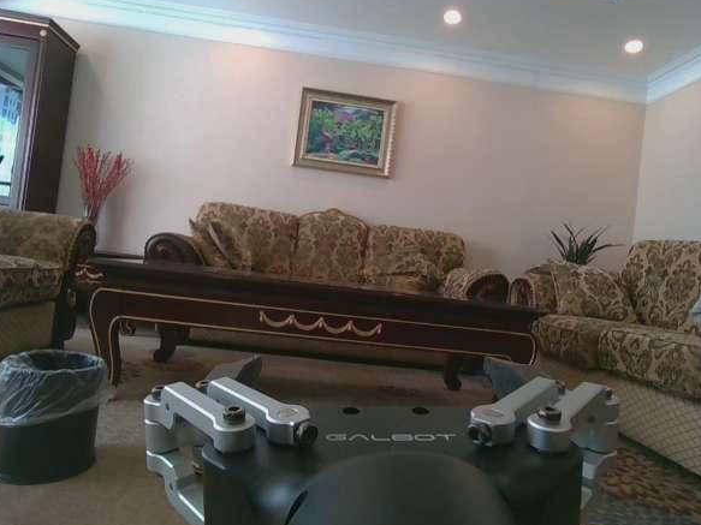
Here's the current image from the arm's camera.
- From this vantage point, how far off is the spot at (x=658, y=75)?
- 3.93 m.
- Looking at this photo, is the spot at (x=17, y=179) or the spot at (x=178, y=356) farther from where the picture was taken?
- The spot at (x=17, y=179).
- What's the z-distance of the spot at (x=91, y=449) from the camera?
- 1.20 m.
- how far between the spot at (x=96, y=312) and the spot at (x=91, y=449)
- 0.62 m.
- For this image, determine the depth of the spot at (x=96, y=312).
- 1.68 m.
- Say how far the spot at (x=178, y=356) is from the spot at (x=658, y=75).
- 4.35 m.
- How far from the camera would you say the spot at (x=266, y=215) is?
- 3.53 m.
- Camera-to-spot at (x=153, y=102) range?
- 3.74 m.
